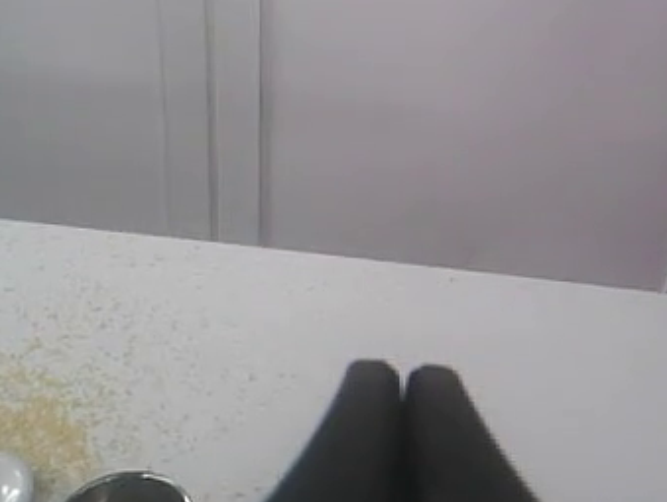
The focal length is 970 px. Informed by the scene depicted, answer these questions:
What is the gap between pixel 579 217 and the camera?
111.7 cm

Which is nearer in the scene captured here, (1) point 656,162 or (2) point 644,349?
(2) point 644,349

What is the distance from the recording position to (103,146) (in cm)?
118.7

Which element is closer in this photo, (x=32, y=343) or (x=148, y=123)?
(x=32, y=343)

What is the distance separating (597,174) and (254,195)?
0.409 meters

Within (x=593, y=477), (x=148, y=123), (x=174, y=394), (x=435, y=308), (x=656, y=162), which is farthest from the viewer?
(x=148, y=123)

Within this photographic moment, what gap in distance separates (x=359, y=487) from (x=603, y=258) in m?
1.106

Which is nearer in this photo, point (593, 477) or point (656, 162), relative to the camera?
point (593, 477)

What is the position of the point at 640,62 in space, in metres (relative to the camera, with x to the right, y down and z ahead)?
(0.323, -0.199, 0.992)

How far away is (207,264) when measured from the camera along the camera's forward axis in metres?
0.769

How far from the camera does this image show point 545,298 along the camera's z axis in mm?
736

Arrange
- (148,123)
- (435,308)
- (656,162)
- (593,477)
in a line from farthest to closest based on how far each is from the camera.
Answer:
(148,123)
(656,162)
(435,308)
(593,477)

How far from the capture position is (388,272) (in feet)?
2.492

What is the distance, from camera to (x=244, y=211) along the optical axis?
1.203m

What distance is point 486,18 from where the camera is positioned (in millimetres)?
999

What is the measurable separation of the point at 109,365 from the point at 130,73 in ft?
1.730

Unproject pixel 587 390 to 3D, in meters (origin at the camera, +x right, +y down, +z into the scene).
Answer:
(0.173, 0.095, 0.659)

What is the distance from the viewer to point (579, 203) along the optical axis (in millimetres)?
1107

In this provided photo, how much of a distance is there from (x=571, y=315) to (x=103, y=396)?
0.336 metres

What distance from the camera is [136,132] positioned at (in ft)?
3.824

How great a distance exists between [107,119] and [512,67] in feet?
1.581

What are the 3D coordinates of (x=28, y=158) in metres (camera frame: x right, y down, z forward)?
(-0.372, -0.115, 1.219)

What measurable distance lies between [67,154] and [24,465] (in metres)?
0.672
